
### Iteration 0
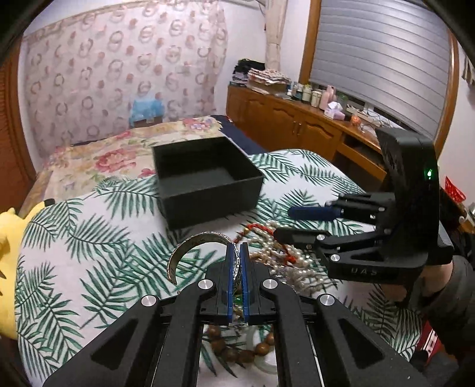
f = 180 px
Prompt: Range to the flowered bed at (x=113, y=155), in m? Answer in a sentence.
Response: It's roughly 0.867 m from the lens.

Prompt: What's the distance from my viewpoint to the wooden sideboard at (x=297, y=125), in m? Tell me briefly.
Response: Estimated at 1.326 m.

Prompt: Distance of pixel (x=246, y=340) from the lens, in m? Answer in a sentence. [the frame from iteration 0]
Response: The depth is 0.133 m.


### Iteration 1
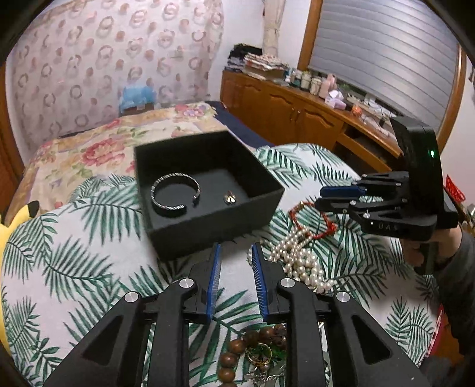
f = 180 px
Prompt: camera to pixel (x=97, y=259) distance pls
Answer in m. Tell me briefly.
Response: Around 0.142 m.

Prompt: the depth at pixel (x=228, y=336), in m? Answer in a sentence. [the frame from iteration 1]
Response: It's roughly 0.123 m from the lens.

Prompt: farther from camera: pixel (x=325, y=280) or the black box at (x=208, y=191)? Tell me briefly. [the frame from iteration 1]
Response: the black box at (x=208, y=191)

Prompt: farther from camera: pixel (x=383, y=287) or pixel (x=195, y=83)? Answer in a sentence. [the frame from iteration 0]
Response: Pixel (x=195, y=83) is farther.

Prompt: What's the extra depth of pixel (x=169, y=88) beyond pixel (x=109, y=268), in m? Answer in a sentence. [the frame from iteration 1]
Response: That's about 1.400 m.

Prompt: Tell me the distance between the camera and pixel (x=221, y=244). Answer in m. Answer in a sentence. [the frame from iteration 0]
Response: The camera is 0.212 m from pixel (x=221, y=244).

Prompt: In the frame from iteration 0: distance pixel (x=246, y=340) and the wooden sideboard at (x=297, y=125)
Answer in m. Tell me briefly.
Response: Straight line: 1.486 m.

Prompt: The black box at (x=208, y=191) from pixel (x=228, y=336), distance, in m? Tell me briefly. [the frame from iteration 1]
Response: About 0.169 m, straight-line.

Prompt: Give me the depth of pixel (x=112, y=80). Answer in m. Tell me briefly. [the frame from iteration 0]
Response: Roughly 1.173 m from the viewpoint.

